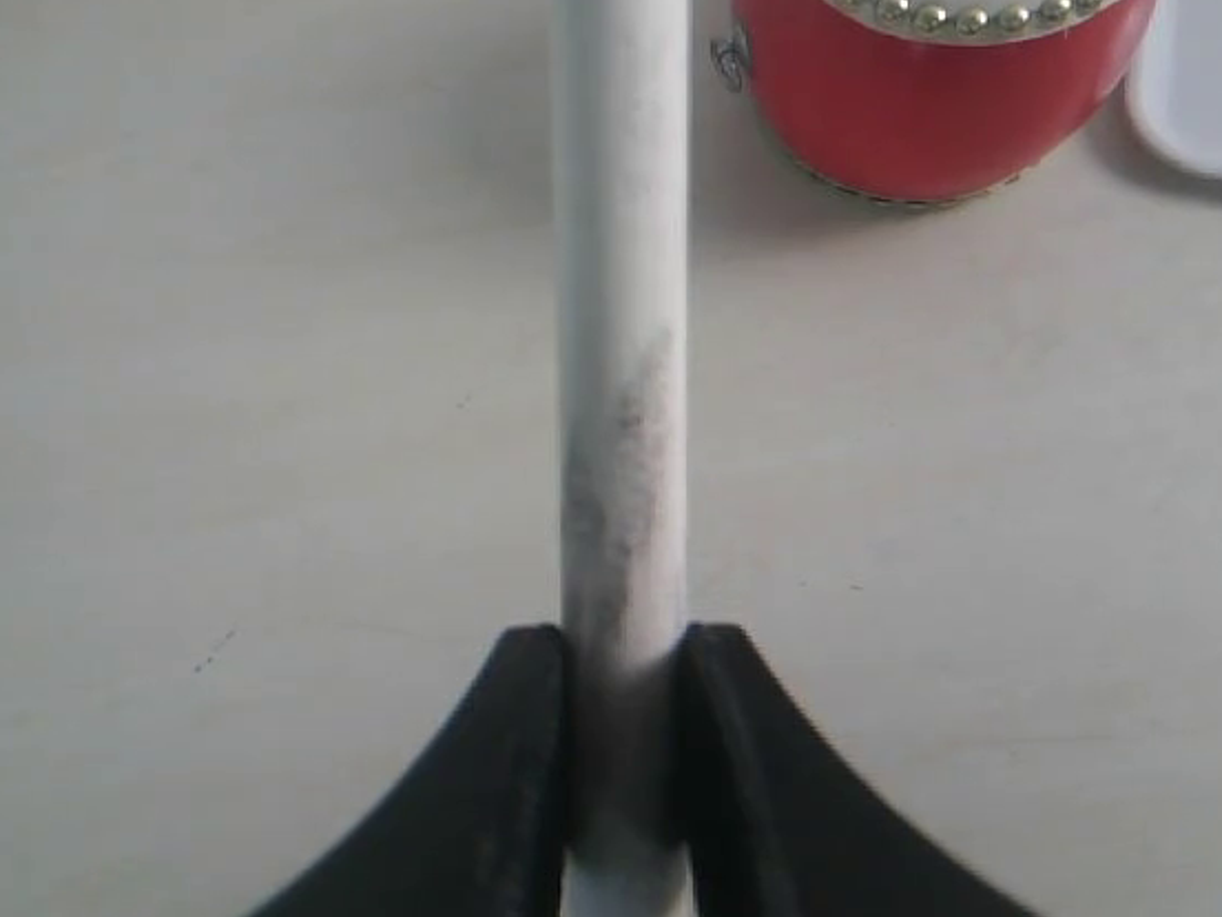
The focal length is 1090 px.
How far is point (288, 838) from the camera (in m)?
0.335
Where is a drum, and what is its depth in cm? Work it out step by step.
Position in the image: (937, 87)
Edge pixels: (718, 68), (1127, 68)
Apparent size = 1127 - 718 = 409 px
True size ≈ 13.4 cm
Distance = focal length × true size / apparent size = 1090 × 13.4 / 409 = 35.7 cm
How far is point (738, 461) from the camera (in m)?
0.371
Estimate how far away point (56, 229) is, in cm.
42.1
